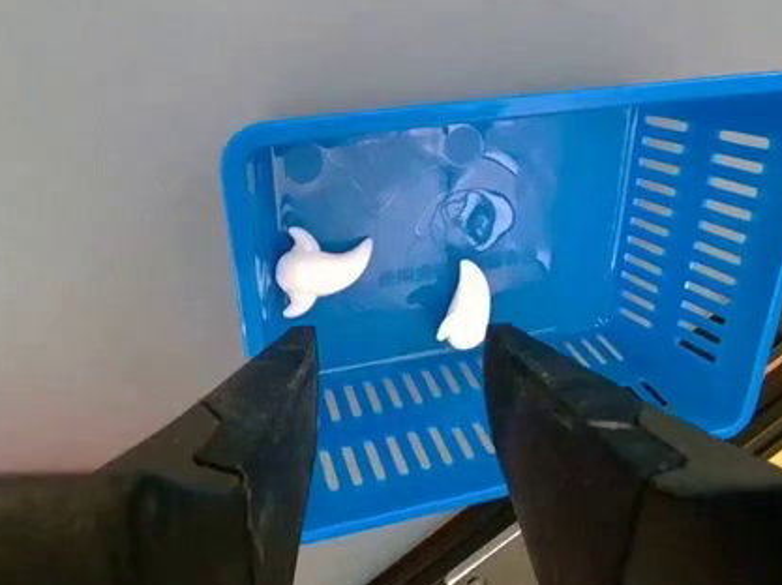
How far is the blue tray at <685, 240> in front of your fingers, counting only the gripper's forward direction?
Close to 8.8cm.
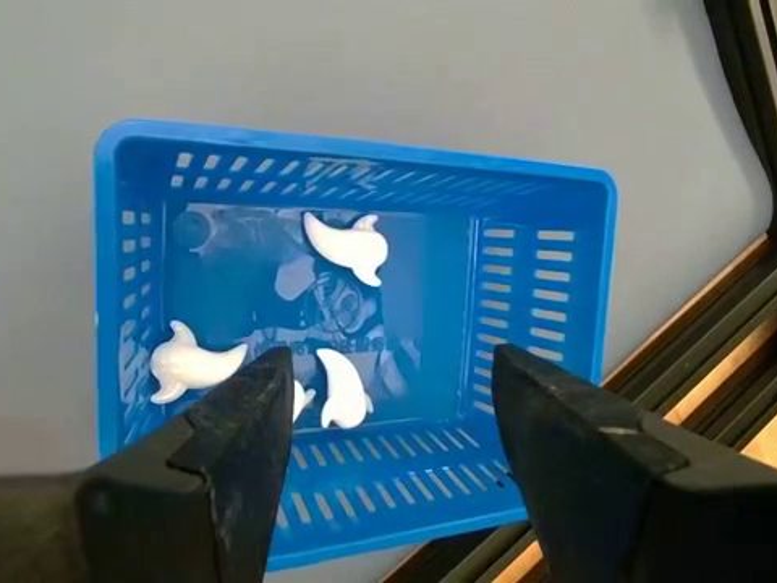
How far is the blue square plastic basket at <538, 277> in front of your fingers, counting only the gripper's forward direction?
Close to 8.6cm.
